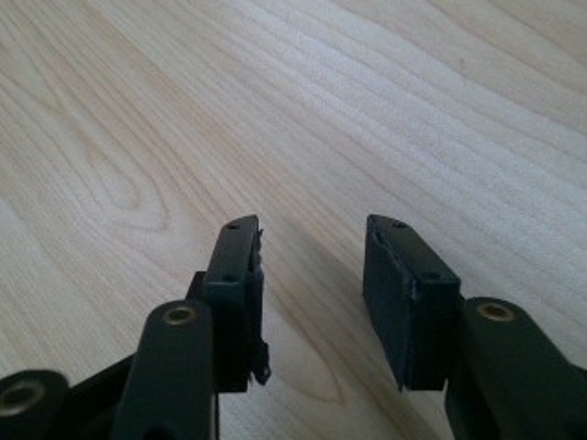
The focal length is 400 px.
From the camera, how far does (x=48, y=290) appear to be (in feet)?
0.43

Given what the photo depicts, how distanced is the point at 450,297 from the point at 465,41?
9.8 centimetres

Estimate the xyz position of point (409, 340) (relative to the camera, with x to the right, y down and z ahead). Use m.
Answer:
(0.021, 0.022, 0.072)

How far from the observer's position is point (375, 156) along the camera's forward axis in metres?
0.13

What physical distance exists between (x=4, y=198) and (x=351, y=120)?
12.9cm

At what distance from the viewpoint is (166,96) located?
5.62 inches

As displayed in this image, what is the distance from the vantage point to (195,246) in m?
0.13

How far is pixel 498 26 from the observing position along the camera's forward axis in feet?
0.43

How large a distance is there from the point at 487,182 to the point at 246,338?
8.7 cm

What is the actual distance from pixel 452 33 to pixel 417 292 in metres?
0.10

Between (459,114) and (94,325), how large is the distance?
0.13 m

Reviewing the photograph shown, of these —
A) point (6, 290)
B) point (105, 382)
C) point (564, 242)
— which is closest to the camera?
point (105, 382)

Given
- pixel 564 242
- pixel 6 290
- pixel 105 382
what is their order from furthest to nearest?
1. pixel 6 290
2. pixel 564 242
3. pixel 105 382

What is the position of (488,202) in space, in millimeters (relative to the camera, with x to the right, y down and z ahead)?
(57, -5, 118)

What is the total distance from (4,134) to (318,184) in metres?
0.12

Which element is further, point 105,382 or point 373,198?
point 373,198

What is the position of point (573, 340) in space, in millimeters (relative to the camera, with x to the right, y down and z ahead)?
(74, 32, 107)

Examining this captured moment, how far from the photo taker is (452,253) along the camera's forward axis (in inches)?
4.60

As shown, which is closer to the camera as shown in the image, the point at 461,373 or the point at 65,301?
the point at 461,373

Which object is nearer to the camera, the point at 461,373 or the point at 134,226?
the point at 461,373

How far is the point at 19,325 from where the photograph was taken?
130 millimetres

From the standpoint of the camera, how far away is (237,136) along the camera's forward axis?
5.32 inches

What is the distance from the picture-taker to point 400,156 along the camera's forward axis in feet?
0.41
